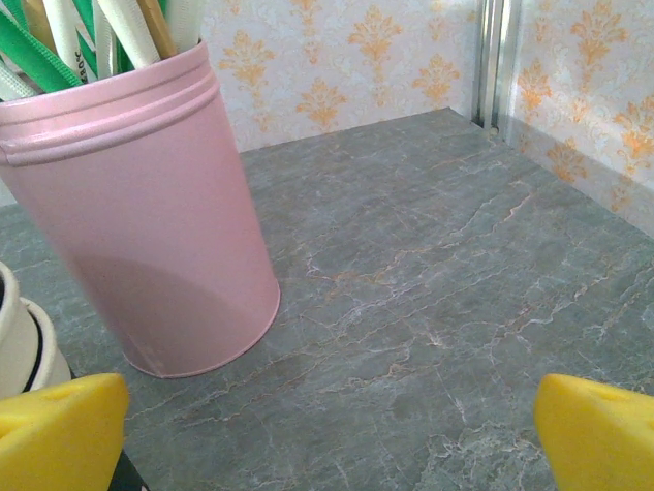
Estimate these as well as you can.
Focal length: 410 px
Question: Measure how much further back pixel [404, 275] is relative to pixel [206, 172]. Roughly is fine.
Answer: 9 centimeters

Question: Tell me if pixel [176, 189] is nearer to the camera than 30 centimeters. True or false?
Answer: true

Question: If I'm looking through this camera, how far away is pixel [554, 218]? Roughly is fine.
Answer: 30 centimeters

